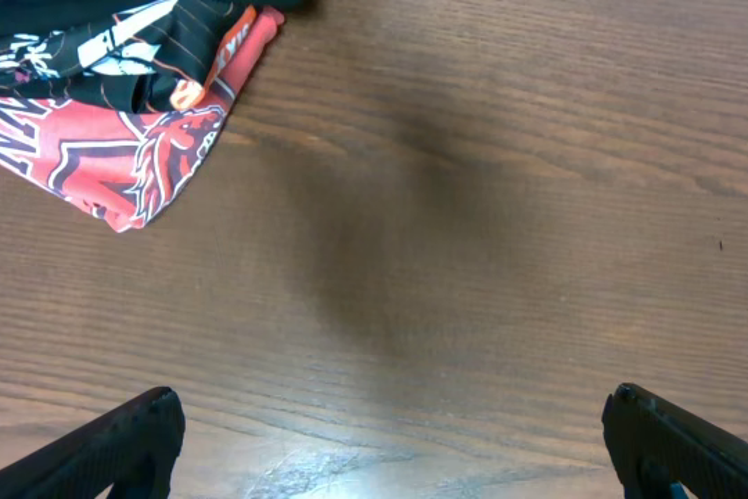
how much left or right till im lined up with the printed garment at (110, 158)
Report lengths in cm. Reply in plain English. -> Measured sideways from the fingers, the position of the printed garment at (110, 158) is 17.1 cm left.
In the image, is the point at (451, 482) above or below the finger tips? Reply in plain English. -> In the image, the point at (451, 482) is below the finger tips.
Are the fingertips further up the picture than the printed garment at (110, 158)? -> No.
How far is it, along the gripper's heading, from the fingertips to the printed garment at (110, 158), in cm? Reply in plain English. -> Along the gripper's pointing direction, the printed garment at (110, 158) lies ahead of the fingertips by 19.4 cm.
